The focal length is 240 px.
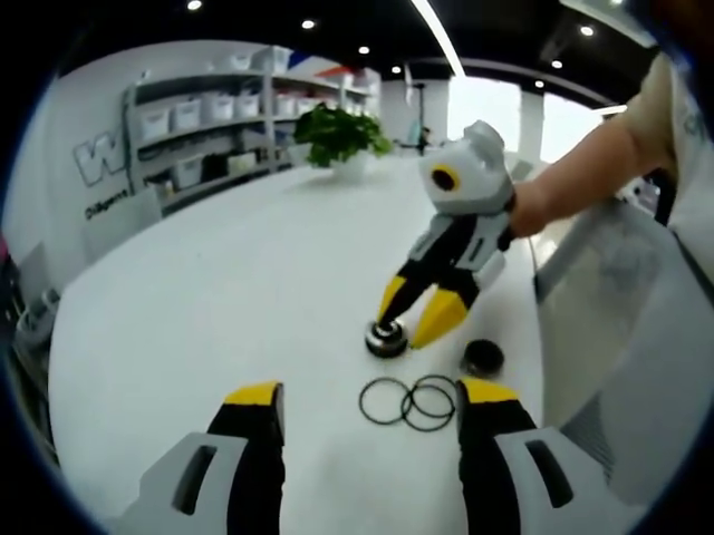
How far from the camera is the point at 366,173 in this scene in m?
1.032

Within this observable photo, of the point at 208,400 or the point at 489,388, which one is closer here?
the point at 489,388

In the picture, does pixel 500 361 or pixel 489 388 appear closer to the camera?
pixel 489 388

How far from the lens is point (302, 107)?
235.4cm

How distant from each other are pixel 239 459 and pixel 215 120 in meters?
2.356

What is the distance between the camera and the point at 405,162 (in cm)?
139.6

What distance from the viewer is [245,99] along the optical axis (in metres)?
1.616

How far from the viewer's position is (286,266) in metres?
0.362

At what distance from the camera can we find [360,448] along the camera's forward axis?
145 millimetres

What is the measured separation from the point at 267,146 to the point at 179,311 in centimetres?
246.6

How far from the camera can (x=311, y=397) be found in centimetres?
18.3

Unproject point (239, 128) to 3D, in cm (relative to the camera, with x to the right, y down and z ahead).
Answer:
(-144.4, -167.7, 207.5)

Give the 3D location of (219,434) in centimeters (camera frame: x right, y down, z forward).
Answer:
(-5.1, 5.6, 5.7)

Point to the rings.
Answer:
[412,402]

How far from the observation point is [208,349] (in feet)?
0.719

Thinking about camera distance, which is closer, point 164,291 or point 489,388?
point 489,388

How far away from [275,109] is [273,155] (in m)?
0.562

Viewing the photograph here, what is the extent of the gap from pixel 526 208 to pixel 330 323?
24.2 cm
